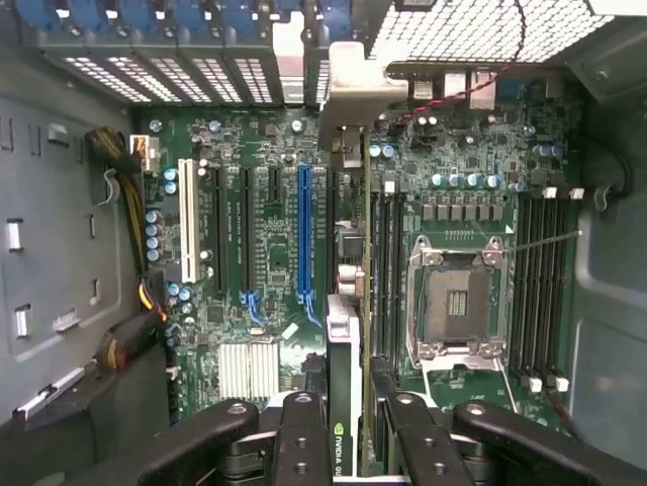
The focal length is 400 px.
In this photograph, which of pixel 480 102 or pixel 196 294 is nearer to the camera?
pixel 480 102

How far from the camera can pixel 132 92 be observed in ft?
0.80

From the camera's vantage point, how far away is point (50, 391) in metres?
0.19

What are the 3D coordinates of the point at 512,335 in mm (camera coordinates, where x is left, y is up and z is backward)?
(-147, -68, -306)

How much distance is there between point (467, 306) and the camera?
0.991 ft

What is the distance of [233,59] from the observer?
190 millimetres

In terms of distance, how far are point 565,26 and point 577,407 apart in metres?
0.27

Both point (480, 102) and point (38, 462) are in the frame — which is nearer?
point (38, 462)

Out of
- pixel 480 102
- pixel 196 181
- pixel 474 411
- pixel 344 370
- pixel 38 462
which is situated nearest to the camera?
pixel 474 411

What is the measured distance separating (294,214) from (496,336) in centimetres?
18.2

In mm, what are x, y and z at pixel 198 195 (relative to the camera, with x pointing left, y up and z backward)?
(89, 38, -287)

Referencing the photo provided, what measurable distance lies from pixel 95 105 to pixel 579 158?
13.14 inches

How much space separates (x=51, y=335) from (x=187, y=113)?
169 millimetres

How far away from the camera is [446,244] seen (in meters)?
0.30

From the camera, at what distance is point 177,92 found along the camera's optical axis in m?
0.25

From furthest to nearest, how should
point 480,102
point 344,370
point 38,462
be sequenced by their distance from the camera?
1. point 480,102
2. point 38,462
3. point 344,370

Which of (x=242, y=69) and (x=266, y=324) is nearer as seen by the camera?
(x=242, y=69)

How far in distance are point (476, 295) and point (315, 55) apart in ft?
0.69

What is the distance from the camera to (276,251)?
29.4 cm

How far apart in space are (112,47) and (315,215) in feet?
0.52

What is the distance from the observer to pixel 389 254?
296mm

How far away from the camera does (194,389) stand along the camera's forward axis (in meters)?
0.30

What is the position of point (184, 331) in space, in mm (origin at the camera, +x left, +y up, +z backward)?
(103, -63, -298)
